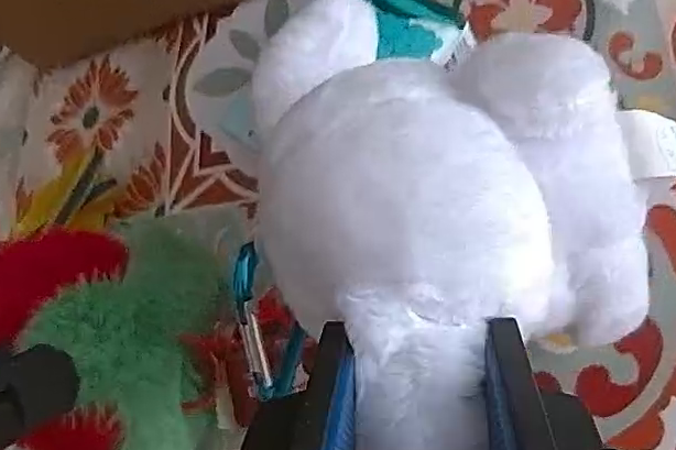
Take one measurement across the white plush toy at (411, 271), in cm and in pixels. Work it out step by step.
Physical size ~ 7.6 cm
Edge pixels: (275, 277), (646, 262)
Size in the image = sqrt((646 - 275)**2 + (277 - 262)**2) = 371 px
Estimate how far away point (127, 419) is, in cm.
18.0
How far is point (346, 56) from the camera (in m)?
0.173
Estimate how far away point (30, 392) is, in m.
0.133
